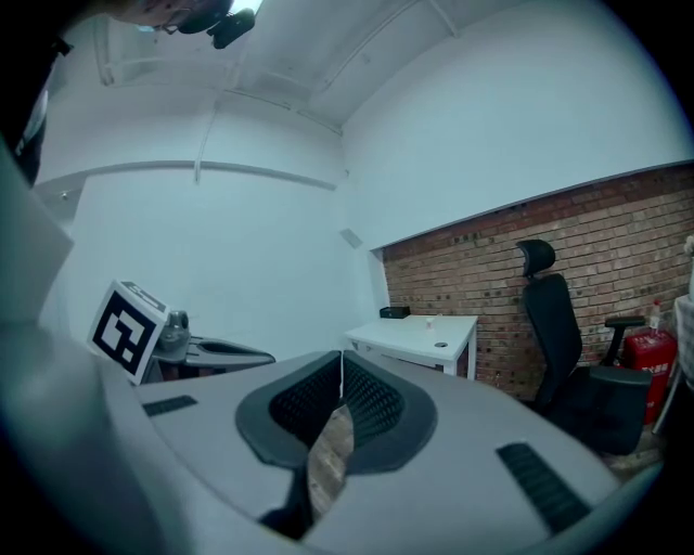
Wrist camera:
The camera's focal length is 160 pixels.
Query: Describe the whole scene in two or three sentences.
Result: A wide-angle camera looks out over a grey gripper with black textured fingers in a room with tall white walls. Ahead is a white desk with a few small items on it, and to the right a black office chair stands in front of a brick wall near a red box. On the left is a white block with a black-and-white square marker.
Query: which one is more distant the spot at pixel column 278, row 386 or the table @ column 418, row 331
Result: The table @ column 418, row 331.
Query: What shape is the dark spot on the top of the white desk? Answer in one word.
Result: Round
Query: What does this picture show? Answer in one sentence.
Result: It shows a fisheye view over a grey and black gripper in a room with white walls, a brick wall section, a white desk and a black office chair.
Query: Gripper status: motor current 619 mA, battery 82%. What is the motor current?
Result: The motor current is 619 mA.
